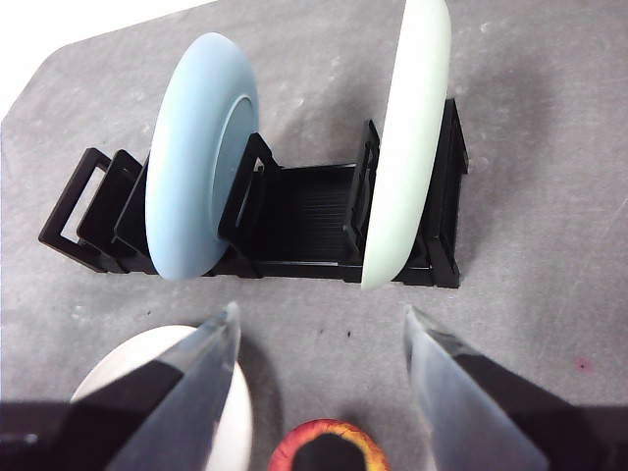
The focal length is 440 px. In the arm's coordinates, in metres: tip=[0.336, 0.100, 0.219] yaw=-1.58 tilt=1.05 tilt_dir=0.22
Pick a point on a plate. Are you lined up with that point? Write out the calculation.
Plate: at (208, 118)
Spot straight below the gripper: (431, 449)
Gap right in the picture ≈ -0.091 m
Gap up in the picture ≈ 0.169 m
Picture right, in the arm's axes = (cos(yaw), sin(yaw)) = (cos(-1.58), sin(-1.58)) = (-0.009, -1.000)
Picture up, in the arm's axes = (-sin(yaw), cos(yaw)) = (1.000, -0.009)
Move = gap right × picture right + gap up × picture up = -0.091 × (-0.009, -1.000) + 0.169 × (1.000, -0.009) = (0.170, 0.089) m
Target = tip + move = (0.336, 0.100) + (0.170, 0.089) = (0.506, 0.189) m
Length of the move = √(0.170² + 0.089²) = 0.192 m
Lined up (within 0.02 m)? 0.192 ≥ 0.02, so no
